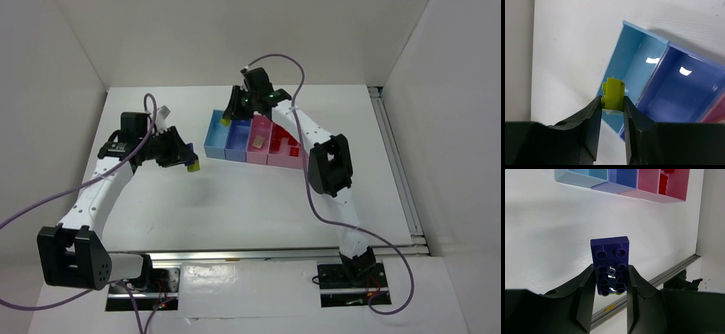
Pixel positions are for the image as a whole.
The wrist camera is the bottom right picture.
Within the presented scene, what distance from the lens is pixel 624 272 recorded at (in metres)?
0.127

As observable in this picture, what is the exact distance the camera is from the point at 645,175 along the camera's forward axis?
0.348 meters

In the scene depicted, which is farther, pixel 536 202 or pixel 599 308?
pixel 599 308

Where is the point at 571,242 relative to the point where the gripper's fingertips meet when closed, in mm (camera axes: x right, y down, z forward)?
(-89, -39, 147)

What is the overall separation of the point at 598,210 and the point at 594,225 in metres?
0.035

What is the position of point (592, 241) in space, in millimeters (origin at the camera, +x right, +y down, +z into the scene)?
(-18, -9, 111)

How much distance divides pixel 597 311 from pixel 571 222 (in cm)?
25.6

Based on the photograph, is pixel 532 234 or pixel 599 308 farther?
pixel 599 308

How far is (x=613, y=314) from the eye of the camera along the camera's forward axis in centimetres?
42.1

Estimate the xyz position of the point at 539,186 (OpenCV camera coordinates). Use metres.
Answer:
(-0.135, -0.118, 0.239)

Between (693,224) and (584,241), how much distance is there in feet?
1.869

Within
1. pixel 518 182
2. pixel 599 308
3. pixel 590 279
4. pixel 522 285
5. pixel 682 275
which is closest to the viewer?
pixel 590 279

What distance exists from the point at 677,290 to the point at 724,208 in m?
0.817

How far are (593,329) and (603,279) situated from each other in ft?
1.057

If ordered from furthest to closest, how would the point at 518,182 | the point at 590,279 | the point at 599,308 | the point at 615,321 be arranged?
the point at 615,321
the point at 599,308
the point at 518,182
the point at 590,279

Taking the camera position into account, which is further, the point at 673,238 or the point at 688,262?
the point at 688,262

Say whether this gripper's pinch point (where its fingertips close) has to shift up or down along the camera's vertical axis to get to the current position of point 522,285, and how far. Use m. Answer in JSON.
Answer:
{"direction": "down", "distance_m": 0.045}

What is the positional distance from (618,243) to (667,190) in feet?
1.461

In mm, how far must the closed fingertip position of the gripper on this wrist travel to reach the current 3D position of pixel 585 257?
187

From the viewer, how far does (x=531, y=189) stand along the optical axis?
0.762 ft

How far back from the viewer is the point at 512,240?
23.1 cm

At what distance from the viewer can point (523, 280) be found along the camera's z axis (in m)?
0.253

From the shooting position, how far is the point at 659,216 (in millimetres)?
469

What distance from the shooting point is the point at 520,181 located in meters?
0.221

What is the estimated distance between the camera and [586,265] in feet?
1.086

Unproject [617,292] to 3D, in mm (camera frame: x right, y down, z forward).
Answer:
(2, 41, 139)

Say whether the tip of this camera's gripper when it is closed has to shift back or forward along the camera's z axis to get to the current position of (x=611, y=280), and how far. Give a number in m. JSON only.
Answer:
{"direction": "back", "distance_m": 0.018}
